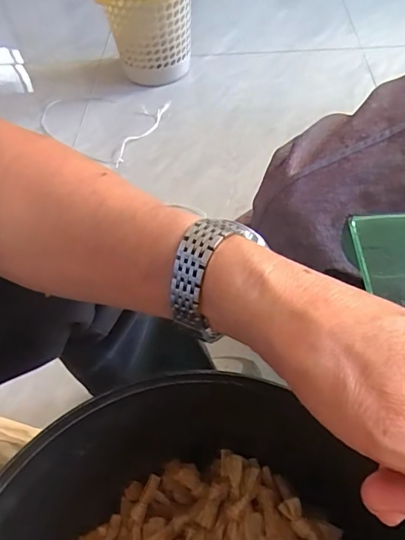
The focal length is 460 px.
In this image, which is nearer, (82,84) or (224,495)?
(224,495)

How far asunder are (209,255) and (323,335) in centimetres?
6.3

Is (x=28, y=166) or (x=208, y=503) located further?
(x=208, y=503)

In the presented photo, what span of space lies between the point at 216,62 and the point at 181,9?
293 mm

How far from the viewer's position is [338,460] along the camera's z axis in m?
0.450

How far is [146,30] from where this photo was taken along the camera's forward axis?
1072 mm

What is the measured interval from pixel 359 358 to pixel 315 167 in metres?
0.505

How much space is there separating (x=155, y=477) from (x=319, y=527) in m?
0.176

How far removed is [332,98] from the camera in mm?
1330

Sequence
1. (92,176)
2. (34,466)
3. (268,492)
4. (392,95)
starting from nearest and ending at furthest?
(92,176) → (34,466) → (268,492) → (392,95)

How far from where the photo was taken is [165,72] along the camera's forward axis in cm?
120.3

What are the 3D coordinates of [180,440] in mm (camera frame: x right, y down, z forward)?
(-23, 177, 490)

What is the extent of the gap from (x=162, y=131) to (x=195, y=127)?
0.280ft

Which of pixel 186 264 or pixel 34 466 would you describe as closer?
pixel 186 264

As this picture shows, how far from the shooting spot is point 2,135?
0.271 meters

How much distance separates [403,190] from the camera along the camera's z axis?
574mm

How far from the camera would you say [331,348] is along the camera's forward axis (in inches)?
7.15

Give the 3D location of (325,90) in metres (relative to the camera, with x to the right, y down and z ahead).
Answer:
(0.363, -0.529, 1.332)

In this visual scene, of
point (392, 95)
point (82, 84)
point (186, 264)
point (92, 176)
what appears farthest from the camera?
point (82, 84)

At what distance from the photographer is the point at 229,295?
0.209m

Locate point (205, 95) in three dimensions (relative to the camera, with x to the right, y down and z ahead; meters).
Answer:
(0.008, -0.462, 1.206)

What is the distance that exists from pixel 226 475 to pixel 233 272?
12.91 inches

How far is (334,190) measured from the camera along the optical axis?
61.5 cm
